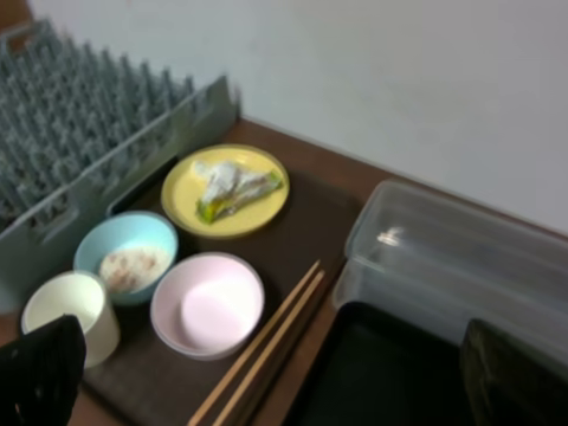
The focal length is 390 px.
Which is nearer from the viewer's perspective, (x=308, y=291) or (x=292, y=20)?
(x=308, y=291)

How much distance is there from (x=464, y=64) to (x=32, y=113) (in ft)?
2.369

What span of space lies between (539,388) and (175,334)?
1.288 feet

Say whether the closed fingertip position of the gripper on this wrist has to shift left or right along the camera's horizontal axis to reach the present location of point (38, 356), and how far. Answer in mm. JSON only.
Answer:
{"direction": "left", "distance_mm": 46}

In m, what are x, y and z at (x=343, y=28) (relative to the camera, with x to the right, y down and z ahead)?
(0.081, -0.252, 0.526)

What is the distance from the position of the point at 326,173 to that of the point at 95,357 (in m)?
0.413

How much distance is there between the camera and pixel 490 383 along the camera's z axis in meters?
0.085

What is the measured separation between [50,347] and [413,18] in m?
0.519

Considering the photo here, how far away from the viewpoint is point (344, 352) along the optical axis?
426 millimetres

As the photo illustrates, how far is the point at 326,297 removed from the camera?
470 mm

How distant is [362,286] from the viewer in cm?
41.9

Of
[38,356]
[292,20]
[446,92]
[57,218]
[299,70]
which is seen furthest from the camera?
[299,70]

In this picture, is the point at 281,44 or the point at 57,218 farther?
the point at 281,44

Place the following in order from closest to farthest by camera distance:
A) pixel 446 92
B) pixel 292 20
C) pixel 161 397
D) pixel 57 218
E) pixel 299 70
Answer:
pixel 161 397, pixel 57 218, pixel 446 92, pixel 292 20, pixel 299 70

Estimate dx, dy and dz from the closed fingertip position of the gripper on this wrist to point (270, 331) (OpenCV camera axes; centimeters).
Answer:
(-1.1, 10.1, 34.2)

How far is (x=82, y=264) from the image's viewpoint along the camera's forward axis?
1.483 ft

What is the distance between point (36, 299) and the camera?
368 mm

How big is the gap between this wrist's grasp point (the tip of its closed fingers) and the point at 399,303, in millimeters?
341

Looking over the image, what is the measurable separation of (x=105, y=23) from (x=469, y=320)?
2.701ft

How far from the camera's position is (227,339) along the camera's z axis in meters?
0.423

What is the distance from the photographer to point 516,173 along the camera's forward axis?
0.533 m

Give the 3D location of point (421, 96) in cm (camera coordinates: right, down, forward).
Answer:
(18.8, -15.9, 53.1)

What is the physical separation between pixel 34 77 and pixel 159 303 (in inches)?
24.25

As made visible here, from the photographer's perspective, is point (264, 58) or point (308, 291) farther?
point (264, 58)

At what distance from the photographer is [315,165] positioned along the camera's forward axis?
0.638 meters

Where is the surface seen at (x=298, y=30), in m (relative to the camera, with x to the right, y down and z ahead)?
(0.021, -0.268, 0.560)

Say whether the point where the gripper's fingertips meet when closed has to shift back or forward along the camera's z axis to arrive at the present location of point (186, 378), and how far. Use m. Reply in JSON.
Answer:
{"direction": "forward", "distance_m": 0.307}
